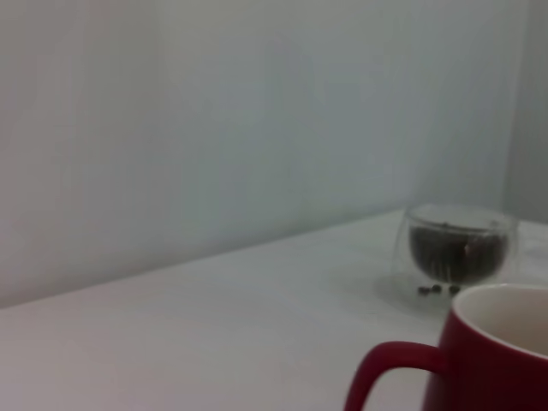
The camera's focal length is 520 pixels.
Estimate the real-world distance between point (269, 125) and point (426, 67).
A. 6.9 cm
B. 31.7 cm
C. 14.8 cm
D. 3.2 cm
B. 31.7 cm
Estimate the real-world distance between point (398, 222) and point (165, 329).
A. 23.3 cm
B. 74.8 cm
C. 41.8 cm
C. 41.8 cm
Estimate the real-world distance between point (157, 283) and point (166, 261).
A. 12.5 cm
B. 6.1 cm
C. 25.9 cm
B. 6.1 cm
